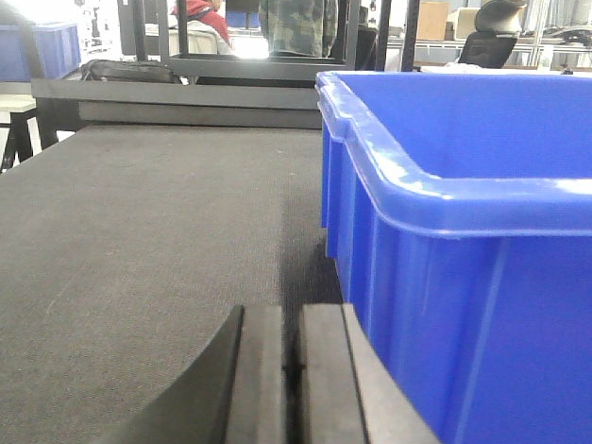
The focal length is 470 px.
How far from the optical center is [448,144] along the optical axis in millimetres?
496

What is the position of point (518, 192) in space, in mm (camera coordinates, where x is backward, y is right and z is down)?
(-167, 79, -11)

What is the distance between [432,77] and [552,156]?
6.03 inches

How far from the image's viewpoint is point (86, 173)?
0.692 metres

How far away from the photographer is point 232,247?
19.39 inches

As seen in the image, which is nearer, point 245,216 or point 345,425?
point 345,425

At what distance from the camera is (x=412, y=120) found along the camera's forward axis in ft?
1.597

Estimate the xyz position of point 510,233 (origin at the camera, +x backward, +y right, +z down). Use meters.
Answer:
(-0.169, 0.076, 0.004)

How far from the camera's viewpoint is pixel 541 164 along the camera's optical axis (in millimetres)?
501

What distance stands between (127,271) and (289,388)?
0.392m

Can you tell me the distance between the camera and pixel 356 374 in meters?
0.083

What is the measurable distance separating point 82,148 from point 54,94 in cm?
19.0

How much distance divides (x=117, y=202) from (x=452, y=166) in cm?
41.0

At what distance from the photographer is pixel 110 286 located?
416 millimetres

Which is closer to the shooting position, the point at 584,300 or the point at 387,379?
the point at 387,379

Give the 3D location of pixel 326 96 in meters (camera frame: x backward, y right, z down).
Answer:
(-0.345, 0.023, -0.094)

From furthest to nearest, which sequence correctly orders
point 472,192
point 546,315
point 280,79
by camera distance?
point 280,79
point 546,315
point 472,192

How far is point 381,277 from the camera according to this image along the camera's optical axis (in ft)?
0.724

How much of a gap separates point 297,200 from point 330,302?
0.234 m

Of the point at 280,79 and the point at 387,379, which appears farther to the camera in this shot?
the point at 280,79

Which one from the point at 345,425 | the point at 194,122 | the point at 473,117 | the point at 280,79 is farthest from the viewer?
the point at 280,79

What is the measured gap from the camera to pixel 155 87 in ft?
3.041

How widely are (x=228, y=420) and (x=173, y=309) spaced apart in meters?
0.336
